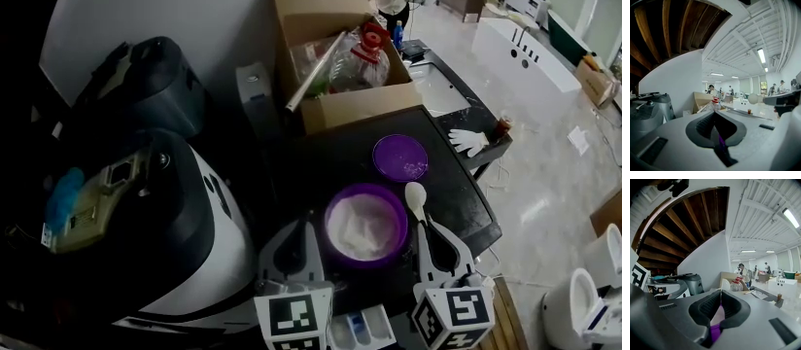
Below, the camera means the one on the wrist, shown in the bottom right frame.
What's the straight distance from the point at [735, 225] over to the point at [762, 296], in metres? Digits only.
1.831
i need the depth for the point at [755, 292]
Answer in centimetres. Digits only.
85.6
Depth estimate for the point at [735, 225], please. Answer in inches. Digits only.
45.5
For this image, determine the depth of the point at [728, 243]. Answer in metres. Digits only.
2.190
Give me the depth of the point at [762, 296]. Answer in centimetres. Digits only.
60.7
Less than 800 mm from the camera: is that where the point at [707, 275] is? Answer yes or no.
no
